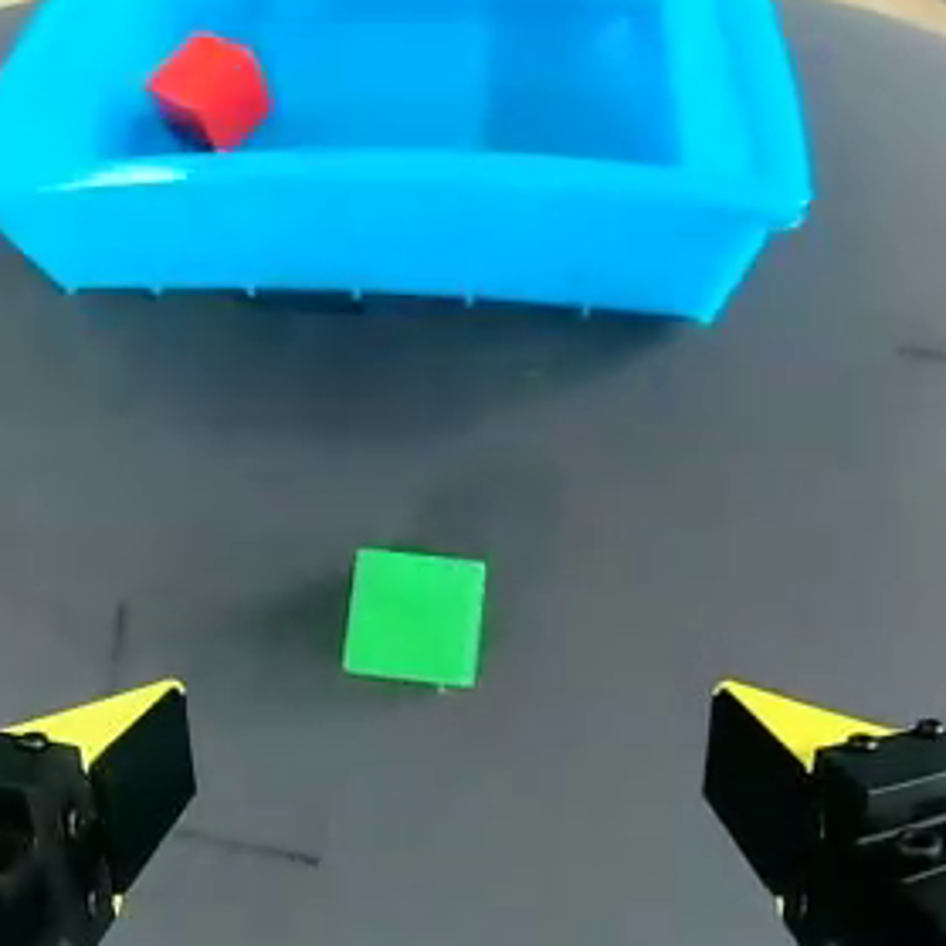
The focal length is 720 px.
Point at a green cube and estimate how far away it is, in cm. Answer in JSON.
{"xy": [418, 615], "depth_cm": 16.2}
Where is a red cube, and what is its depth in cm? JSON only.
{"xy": [211, 89], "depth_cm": 20.6}
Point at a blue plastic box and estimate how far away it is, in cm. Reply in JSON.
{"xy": [411, 218], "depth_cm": 16.9}
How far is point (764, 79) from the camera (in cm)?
15.5
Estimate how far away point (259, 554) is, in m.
0.20
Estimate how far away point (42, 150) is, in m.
0.18
